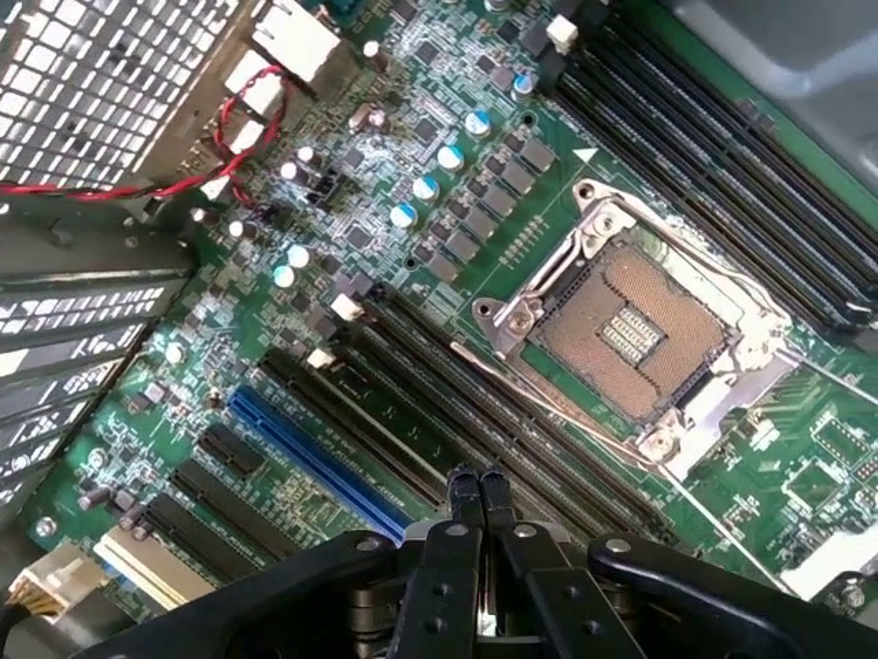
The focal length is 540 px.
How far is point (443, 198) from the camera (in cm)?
19.8
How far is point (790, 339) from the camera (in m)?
0.19
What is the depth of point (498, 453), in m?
0.21
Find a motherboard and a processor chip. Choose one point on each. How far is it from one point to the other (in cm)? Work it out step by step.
Motherboard: pixel (586, 278), depth ≈ 19.5 cm
Processor chip: pixel (626, 328), depth ≈ 19.8 cm
Gap in the image plane ≈ 2.4 cm
Depth gap = 19.8 − 19.5 = 0.3 cm
Distance = √(gap in the image plane² + depth gap²) = √(2.4² + 0.3²) = 2.4 cm
